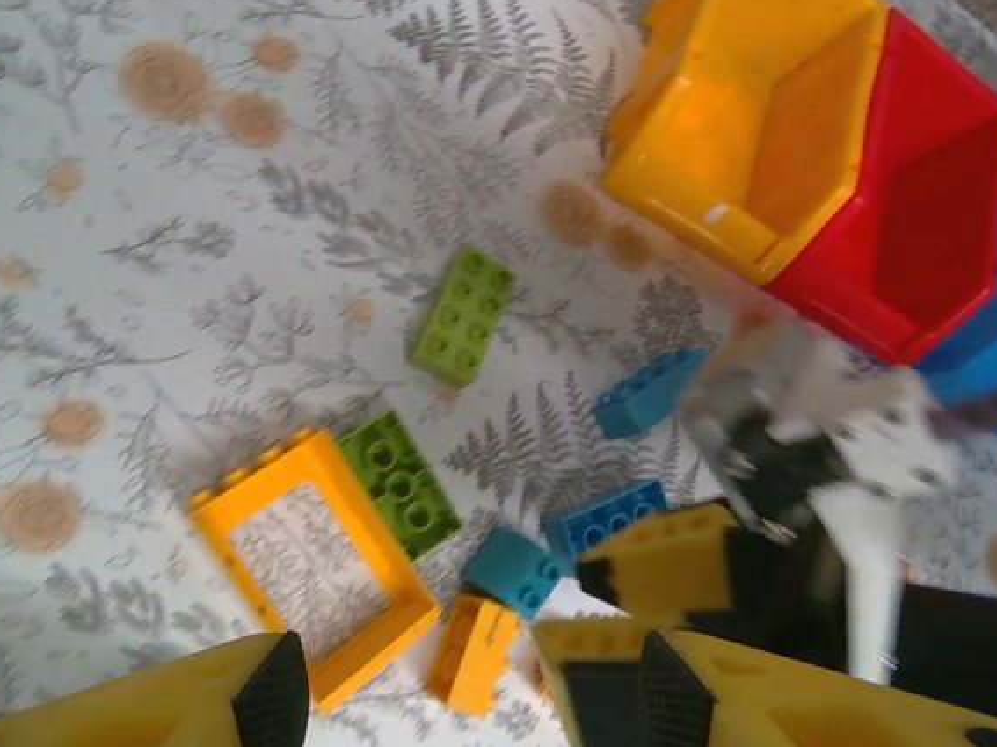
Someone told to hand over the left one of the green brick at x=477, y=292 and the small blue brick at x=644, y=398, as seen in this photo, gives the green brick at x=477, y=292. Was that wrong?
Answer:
No
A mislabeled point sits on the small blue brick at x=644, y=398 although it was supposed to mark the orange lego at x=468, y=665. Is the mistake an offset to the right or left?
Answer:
Right
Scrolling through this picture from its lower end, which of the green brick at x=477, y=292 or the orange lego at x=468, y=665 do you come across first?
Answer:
The orange lego
